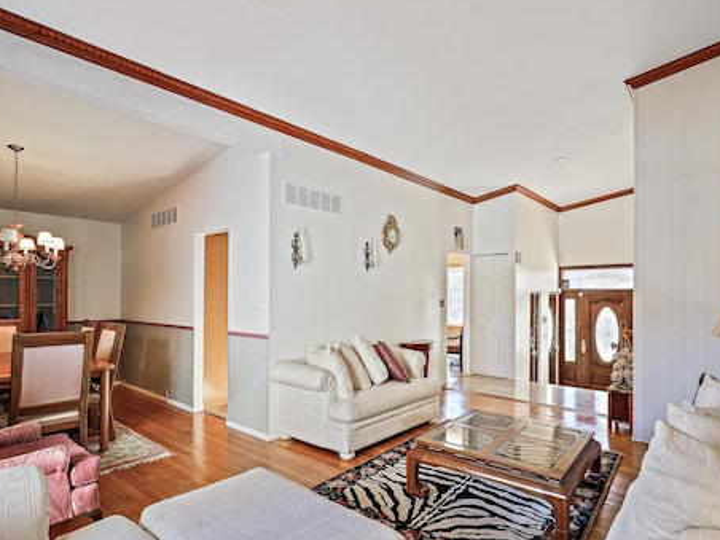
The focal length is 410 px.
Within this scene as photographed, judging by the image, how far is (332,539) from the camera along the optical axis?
1.39 metres

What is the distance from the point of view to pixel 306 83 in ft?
10.9

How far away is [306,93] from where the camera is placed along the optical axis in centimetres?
345

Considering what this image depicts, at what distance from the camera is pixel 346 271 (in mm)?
4593

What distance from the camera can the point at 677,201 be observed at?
323 centimetres

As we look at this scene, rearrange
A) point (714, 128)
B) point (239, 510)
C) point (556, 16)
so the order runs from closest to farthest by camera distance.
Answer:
point (239, 510), point (556, 16), point (714, 128)

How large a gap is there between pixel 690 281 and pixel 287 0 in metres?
3.51

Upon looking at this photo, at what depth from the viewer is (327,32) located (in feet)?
8.88

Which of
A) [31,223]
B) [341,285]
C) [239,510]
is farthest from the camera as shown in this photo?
[31,223]

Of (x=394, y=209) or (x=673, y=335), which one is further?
(x=394, y=209)

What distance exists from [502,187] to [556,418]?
3.51 metres

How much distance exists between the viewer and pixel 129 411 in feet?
15.1

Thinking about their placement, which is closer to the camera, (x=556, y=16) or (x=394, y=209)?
(x=556, y=16)

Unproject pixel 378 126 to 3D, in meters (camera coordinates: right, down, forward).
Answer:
(0.20, -1.38, 4.09)

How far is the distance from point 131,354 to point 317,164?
3.83 meters

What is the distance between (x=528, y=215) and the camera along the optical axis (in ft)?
21.2

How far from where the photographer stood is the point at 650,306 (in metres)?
3.31

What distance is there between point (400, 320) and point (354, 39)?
337 cm

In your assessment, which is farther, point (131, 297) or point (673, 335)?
point (131, 297)

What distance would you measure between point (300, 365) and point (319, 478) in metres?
1.07

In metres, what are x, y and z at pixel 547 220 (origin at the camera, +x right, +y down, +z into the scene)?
(3.30, -0.84, 7.09)

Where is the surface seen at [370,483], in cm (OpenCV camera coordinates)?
(8, 146, 270)

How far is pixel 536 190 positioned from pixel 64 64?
5.89 m
